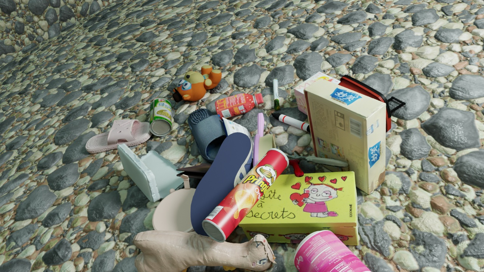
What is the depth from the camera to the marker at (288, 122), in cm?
92.4
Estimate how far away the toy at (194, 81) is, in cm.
115.2
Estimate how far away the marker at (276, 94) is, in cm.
103.9
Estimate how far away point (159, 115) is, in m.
1.054
